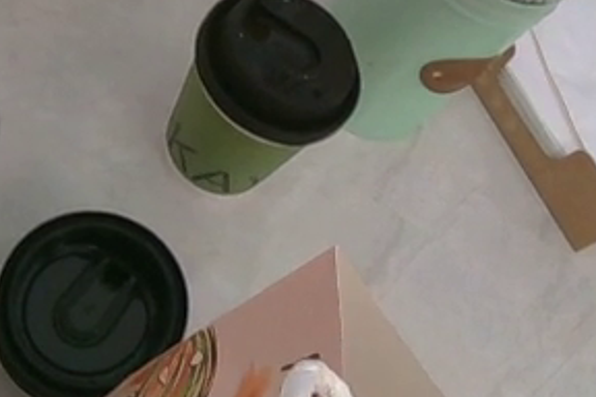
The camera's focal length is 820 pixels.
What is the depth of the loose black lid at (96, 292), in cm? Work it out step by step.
Actual size ≈ 9.3 cm
Edges: (2, 364), (163, 241)
Size in the image = √((163 - 2)² + (364 - 241)²) = 203 px
Distance from the camera = focal length × actual size / size in the image = 820 × 9.3 / 203 = 37.6 cm
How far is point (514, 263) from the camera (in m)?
0.56
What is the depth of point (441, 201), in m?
0.56
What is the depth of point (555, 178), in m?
0.59
